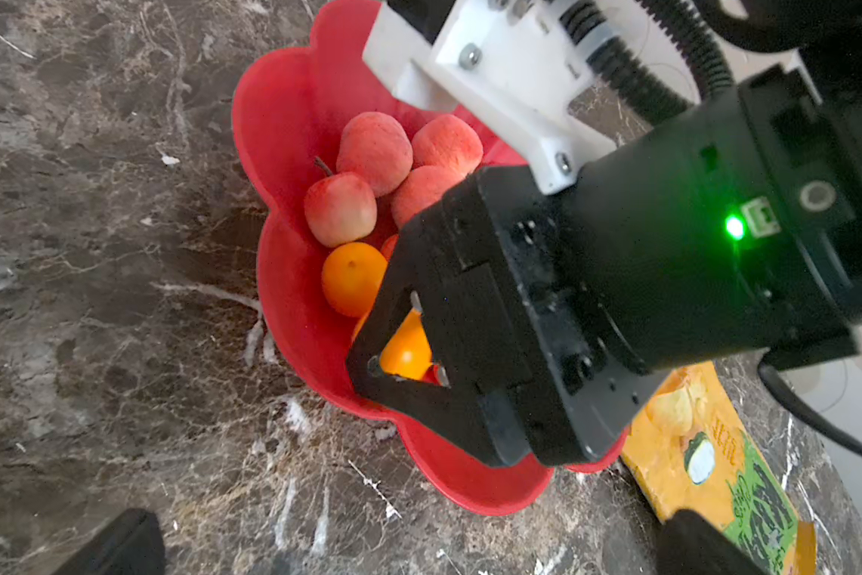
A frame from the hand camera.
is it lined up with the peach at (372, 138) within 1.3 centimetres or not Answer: No.
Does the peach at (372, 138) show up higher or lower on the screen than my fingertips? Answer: Higher.
